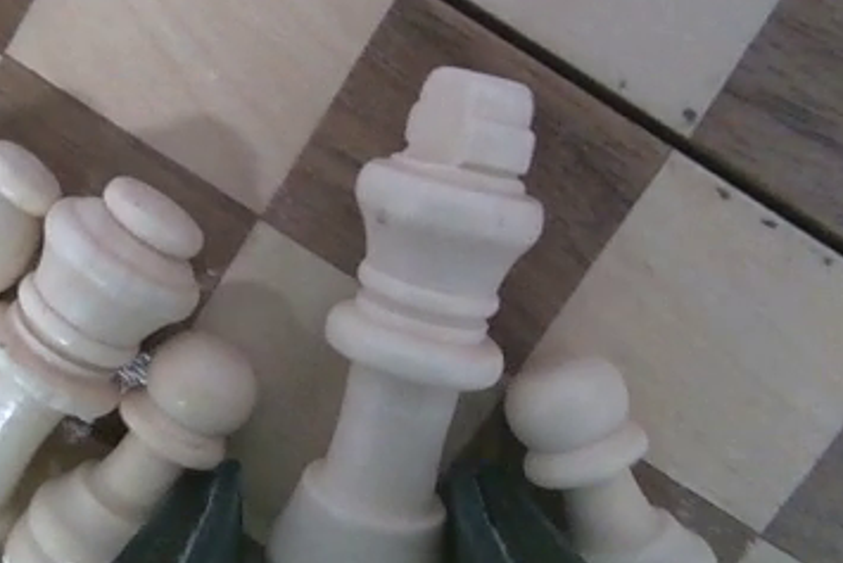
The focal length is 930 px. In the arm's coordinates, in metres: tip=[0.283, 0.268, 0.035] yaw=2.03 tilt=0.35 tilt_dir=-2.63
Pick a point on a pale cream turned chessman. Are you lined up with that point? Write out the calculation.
Pale cream turned chessman: pixel (352, 559)
Spot straight below the gripper: (344, 518)
Offset right in the image ≈ 0.001 m
Offset up in the image ≈ 0.002 m
Image right, in the arm's axes = (cos(yaw), sin(yaw)) = (cos(2.03), sin(2.03)) = (-0.443, 0.896)
Image up, in the arm's axes = (-sin(yaw), cos(yaw)) = (-0.896, -0.443)
Move = offset right × image right + offset up × image up = 0.001 × (-0.443, 0.896) + 0.002 × (-0.896, -0.443) = (-0.002, 0.000) m
Target = tip + move = (0.283, 0.268) + (-0.002, 0.000) = (0.281, 0.268) m
Distance to move = √((-0.002)² + 0.000²) = 0.002 m
Lined up (within 0.02 m)? 0.002 < 0.02, so yes
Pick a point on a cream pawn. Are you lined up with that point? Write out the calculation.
Cream pawn: pixel (81, 519)
Spot straight below the gripper: (344, 518)
Offset right in the image ≈ -0.025 m
Offset up in the image ≈ 0.003 m
Image right, in the arm's axes = (cos(yaw), sin(yaw)) = (cos(2.03), sin(2.03)) = (-0.443, 0.896)
Image up, in the arm's axes = (-sin(yaw), cos(yaw)) = (-0.896, -0.443)
Move = offset right × image right + offset up × image up = -0.025 × (-0.443, 0.896) + 0.003 × (-0.896, -0.443) = (0.008, -0.024) m
Target = tip + move = (0.283, 0.268) + (0.008, -0.024) = (0.291, 0.244) m
Distance to move = √(0.008² + (-0.024)²) = 0.025 m
Lined up (within 0.02 m)? 0.025 ≥ 0.02, so no
